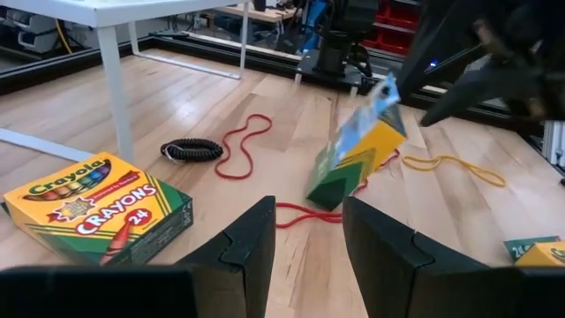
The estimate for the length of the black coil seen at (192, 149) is 2.4 inches.
